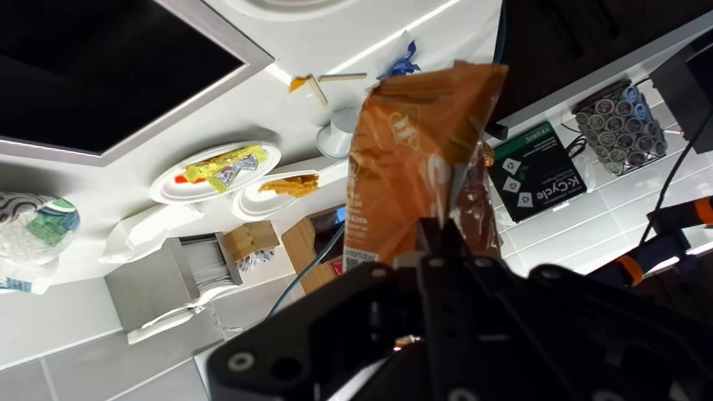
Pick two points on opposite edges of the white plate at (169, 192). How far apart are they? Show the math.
Physical span ≈ 14.5 cm
Edge pixels: (150, 192), (279, 151)
Span in the image = sqrt((279 - 150)^2 + (192 - 151)^2) = 135 px
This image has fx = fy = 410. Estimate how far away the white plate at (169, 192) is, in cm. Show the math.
Depth = focal length * physical span / span in the image = 410 * 14.5 / 135 = 44.0 cm
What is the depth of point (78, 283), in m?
0.69
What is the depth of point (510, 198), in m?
1.38
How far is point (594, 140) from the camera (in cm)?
126.1
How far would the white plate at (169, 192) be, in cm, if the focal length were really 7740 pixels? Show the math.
Depth = focal length * physical span / span in the image = 7740 * 14.5 / 135 = 831.3 cm
